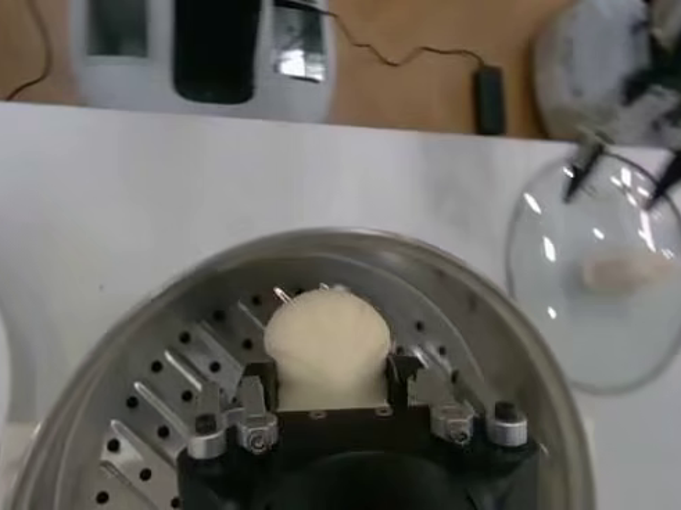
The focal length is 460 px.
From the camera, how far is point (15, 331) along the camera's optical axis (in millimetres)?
353

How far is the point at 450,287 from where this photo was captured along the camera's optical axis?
0.283 m

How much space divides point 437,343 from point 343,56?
1.160m

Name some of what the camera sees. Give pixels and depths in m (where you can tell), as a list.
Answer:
- held baozi [328,347]
- perforated tray [161,408]: 0.257 m

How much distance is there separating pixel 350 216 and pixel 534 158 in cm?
25.2

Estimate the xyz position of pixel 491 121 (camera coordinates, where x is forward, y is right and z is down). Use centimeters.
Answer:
(143.5, 46.0, -40.8)

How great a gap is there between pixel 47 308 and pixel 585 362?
0.562 m

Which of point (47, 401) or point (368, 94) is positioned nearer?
point (47, 401)

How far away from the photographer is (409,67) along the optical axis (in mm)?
1375

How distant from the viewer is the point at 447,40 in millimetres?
1433

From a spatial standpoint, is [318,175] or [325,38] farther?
[325,38]

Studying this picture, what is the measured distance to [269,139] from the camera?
0.440 metres

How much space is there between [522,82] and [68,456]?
163.9cm

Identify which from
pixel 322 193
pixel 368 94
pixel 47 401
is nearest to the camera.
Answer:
pixel 47 401

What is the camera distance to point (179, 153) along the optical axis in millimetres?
408

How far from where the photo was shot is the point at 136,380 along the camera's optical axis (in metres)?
0.251

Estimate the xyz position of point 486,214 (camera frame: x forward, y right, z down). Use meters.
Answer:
(0.525, 0.162, -0.046)

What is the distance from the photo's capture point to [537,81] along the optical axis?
1.545 metres
